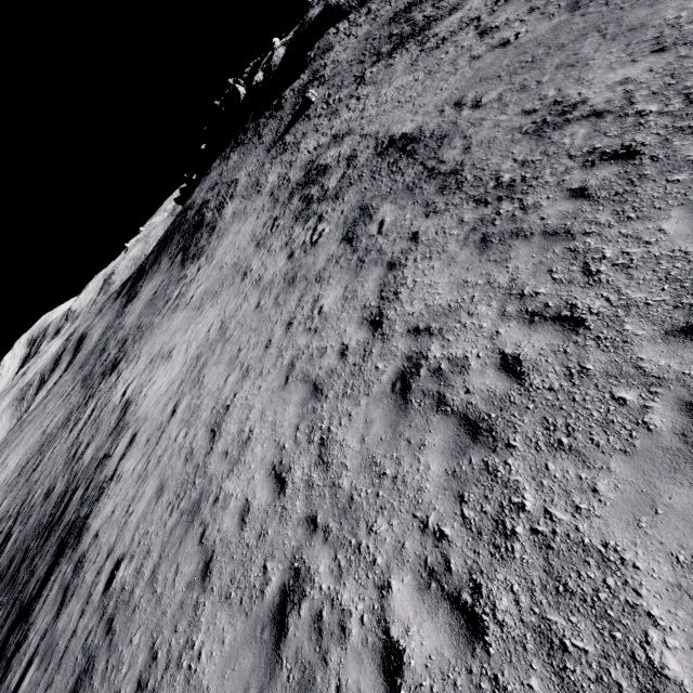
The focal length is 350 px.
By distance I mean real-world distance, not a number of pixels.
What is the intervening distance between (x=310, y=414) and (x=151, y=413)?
1065 cm

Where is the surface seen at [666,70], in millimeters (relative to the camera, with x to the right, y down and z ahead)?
(6890, -5934, 7461)

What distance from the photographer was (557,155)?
26.4 ft

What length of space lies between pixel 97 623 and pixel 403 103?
25157 millimetres

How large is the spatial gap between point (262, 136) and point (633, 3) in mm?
44551

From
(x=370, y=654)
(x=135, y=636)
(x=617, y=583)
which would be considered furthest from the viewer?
(x=135, y=636)

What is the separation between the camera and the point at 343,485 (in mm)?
5898

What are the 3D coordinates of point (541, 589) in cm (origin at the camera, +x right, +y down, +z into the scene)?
(196, 244, 348)

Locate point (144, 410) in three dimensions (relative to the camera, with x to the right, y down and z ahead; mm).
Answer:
(-9225, 2943, 15828)

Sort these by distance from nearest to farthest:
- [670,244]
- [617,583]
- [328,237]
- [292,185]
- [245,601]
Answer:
1. [617,583]
2. [670,244]
3. [245,601]
4. [328,237]
5. [292,185]

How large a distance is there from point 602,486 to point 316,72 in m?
54.3

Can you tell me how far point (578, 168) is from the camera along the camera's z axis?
23.8ft

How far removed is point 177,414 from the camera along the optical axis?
1299 cm

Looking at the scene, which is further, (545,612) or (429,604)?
(429,604)

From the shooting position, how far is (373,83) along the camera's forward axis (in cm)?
2803

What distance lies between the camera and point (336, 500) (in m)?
5.80

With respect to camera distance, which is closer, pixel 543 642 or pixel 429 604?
pixel 543 642

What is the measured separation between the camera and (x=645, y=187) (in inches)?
230

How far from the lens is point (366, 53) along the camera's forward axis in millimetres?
33781

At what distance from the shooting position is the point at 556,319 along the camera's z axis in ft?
17.5

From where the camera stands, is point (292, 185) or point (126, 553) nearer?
point (126, 553)

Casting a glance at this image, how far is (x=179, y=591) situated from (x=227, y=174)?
176ft

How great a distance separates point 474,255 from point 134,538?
11168mm
